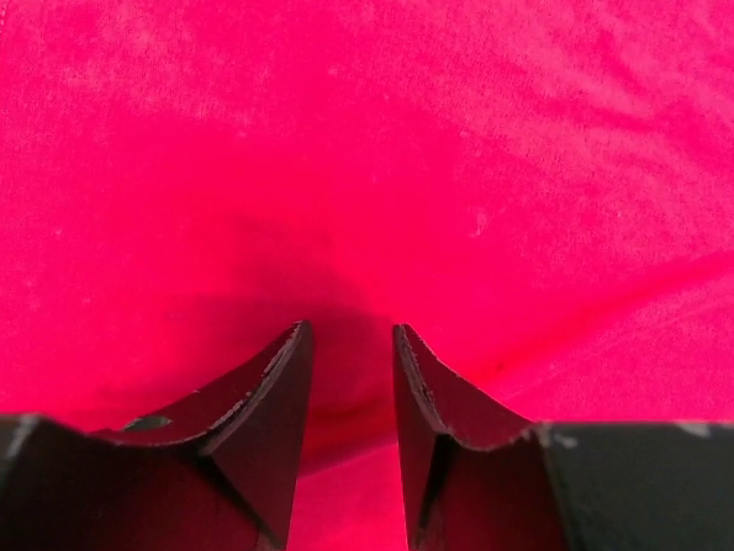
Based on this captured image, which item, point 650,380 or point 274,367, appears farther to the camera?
point 650,380

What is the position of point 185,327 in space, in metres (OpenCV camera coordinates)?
(-0.054, 0.016, 0.145)

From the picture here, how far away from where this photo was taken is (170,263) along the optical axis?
0.144m

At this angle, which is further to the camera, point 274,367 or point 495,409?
point 274,367

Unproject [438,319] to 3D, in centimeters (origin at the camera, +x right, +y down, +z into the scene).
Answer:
(2.5, 1.5, 16.9)

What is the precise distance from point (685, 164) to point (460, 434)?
18.4 cm

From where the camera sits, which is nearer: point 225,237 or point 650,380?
point 225,237

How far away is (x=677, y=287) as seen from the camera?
0.198 metres

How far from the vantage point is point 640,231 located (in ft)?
0.623

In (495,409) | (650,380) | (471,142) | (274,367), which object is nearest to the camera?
(495,409)

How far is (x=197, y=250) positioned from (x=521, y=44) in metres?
0.131

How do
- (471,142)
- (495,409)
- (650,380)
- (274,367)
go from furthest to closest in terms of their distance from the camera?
(650,380) → (471,142) → (274,367) → (495,409)

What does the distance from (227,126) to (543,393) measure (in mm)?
143

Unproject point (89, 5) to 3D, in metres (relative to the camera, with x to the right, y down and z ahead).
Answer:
(-0.075, -0.073, 0.130)

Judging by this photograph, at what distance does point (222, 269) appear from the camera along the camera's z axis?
0.148 meters

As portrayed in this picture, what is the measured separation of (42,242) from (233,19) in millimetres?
84

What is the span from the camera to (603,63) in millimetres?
181

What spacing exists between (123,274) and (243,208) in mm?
39

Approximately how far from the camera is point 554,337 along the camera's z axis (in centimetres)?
18.2

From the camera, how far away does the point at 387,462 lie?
0.553 ft

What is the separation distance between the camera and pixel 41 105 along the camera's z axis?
0.132 metres

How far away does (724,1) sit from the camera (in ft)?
0.625
